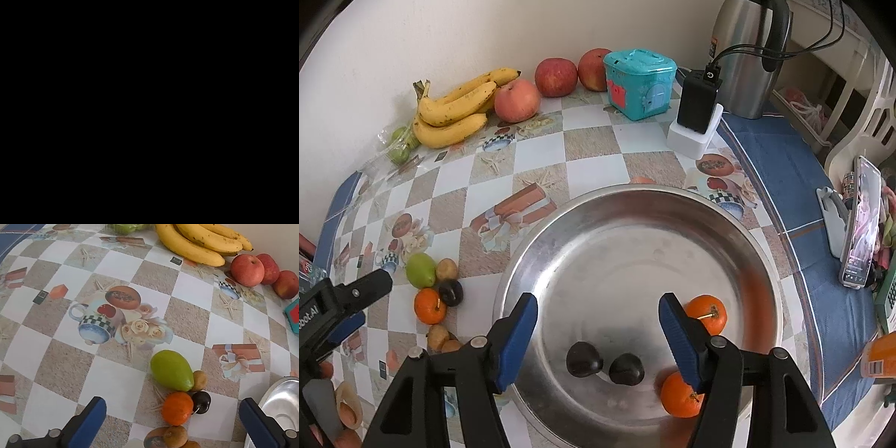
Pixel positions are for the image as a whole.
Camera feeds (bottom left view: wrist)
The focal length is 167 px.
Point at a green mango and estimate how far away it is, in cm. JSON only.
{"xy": [171, 370], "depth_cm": 17.3}
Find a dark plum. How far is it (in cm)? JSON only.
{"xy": [201, 402], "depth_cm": 17.8}
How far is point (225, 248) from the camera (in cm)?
26.6
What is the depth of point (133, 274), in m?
0.241
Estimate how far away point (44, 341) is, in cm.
17.0
